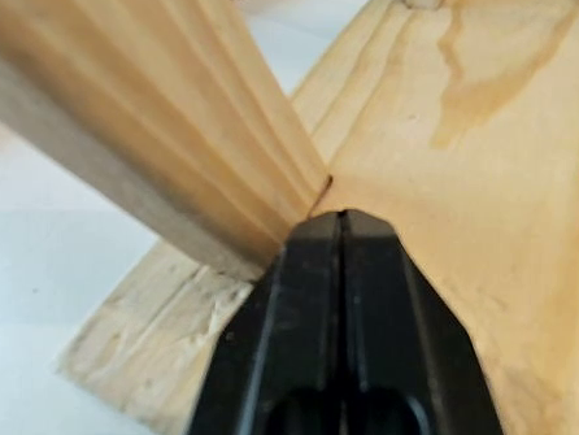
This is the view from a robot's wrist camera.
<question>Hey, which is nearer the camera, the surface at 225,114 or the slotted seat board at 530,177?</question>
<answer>surface at 225,114</answer>
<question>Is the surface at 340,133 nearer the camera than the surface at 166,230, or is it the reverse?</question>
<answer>surface at 166,230</answer>
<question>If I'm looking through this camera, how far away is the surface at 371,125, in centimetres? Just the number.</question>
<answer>12.2</answer>
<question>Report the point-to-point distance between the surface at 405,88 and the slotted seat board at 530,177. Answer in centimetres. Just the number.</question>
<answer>5.1</answer>
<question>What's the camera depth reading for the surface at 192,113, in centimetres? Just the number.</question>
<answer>6.8</answer>
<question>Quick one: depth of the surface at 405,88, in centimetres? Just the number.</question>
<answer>13.0</answer>
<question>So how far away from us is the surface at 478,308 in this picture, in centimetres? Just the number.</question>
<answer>8.2</answer>
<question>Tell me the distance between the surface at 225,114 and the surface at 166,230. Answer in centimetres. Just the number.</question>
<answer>2.6</answer>
